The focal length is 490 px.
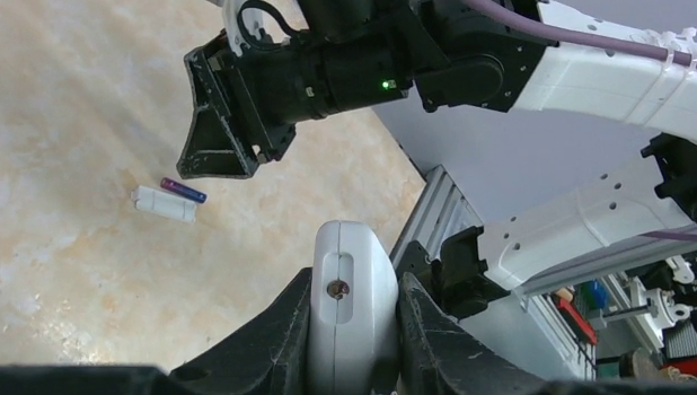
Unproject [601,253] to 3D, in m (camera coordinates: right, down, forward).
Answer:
(0.434, 0.096, 0.820)

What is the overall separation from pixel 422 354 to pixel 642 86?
323mm

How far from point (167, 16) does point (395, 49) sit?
338mm

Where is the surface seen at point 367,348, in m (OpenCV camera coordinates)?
(0.004, 0.032, 0.102)

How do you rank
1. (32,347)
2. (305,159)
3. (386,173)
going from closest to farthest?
(32,347)
(305,159)
(386,173)

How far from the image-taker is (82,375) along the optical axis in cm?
3.4

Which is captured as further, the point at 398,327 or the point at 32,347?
the point at 32,347

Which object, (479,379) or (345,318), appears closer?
(479,379)

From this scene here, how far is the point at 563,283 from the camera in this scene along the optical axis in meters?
0.849

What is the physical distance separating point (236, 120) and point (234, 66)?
0.166ft

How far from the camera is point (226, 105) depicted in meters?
0.370

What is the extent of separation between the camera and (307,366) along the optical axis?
0.101m

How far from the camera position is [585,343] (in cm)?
98.6

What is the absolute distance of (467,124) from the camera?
2.690ft

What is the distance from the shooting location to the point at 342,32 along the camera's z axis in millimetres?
312

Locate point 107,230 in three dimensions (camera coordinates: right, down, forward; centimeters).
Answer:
(-19.8, 2.8, 40.2)

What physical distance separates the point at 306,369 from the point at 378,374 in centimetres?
1.6

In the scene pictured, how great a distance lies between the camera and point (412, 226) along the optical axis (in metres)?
0.737

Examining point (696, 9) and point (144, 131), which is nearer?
point (144, 131)

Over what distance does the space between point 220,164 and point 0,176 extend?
15.8cm

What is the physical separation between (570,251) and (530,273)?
5.0cm

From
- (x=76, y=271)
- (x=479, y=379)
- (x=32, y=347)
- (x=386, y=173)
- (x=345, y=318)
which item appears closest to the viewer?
(x=479, y=379)

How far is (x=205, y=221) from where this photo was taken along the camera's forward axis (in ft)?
1.556
